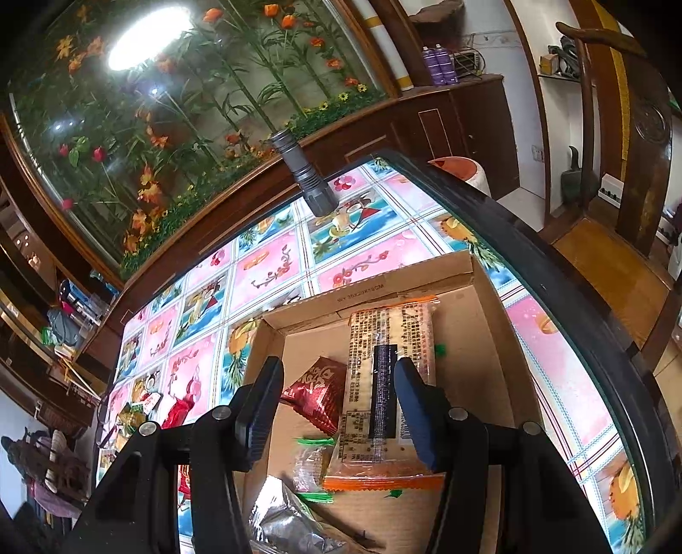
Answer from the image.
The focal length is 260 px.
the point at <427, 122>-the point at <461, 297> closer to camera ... The point at <461, 297>
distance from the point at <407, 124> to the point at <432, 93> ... 8.2 in
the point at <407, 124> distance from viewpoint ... 40.5 in
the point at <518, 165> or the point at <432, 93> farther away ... The point at <518, 165>
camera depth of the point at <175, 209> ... 42.6 in
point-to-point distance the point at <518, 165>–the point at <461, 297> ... 60.9 in
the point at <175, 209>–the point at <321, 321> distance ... 48.7 in
